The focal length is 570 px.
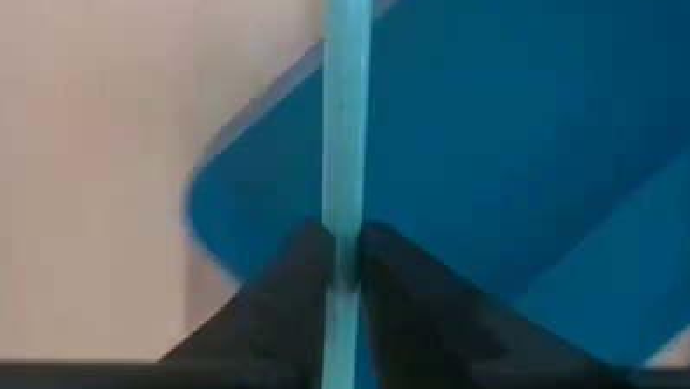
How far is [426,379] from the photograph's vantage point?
0.237 feet

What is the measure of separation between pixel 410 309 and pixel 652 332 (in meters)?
0.223

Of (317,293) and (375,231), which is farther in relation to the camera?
(375,231)

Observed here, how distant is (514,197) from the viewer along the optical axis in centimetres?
29.8

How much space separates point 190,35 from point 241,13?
0.079 ft

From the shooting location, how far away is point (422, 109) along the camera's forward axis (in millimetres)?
270

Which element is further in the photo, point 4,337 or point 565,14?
point 565,14

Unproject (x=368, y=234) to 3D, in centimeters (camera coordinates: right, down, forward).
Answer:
(0.4, 0.7, 9.6)

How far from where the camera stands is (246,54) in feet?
0.792

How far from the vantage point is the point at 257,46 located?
9.51 inches

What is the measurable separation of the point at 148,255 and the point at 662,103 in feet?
0.887

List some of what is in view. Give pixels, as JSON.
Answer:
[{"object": "light-blue stick", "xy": [345, 39]}]

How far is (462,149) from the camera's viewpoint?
0.282 meters

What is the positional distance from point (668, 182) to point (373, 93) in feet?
0.533

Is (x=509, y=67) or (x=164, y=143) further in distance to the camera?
(x=509, y=67)

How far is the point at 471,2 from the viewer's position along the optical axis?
0.859 feet

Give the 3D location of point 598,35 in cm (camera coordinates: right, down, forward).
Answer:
(12.2, -7.7, 28.4)

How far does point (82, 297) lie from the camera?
25.1cm
